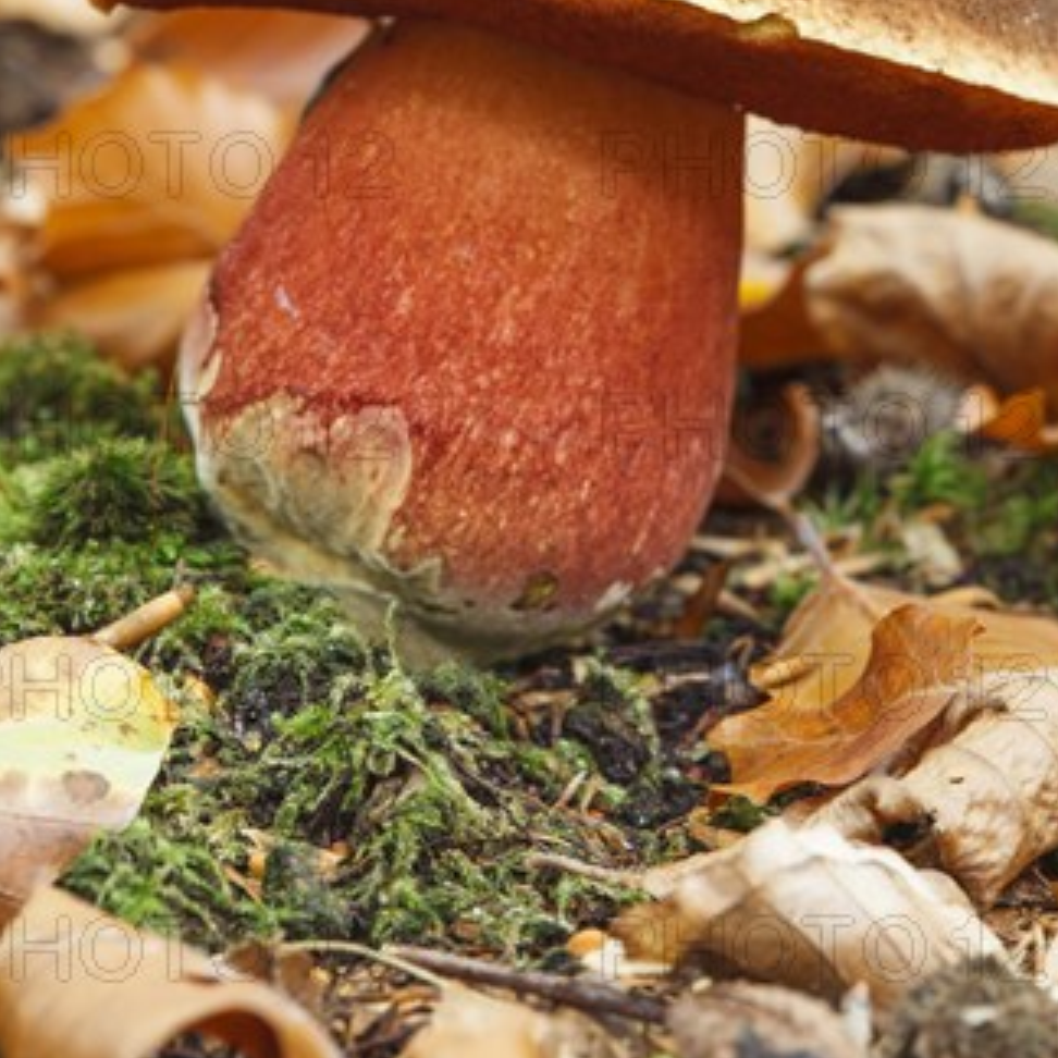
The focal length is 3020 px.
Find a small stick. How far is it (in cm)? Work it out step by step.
Location: (537, 984)
Endpoints: (386, 951), (664, 1017)
Apparent size = sqrt((664 - 386)**2 + (1017 - 951)**2) = 286 px
True size ~ 2.6 cm
Distance from the camera = focal length * true size / apparent size = 3020 * 2.6 / 286 = 27.5 cm
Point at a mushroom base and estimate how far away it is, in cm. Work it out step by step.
Location: (478, 337)
Endpoints: (373, 618), (576, 63)
Apparent size = sqrt((576 - 373)**2 + (618 - 63)**2) = 591 px
True size ~ 6.7 cm
Distance from the camera = focal length * true size / apparent size = 3020 * 6.7 / 591 = 34.2 cm
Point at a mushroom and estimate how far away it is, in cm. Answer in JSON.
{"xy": [543, 122], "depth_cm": 33.9}
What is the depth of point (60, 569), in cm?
33.4
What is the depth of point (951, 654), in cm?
32.4
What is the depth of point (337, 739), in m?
0.313
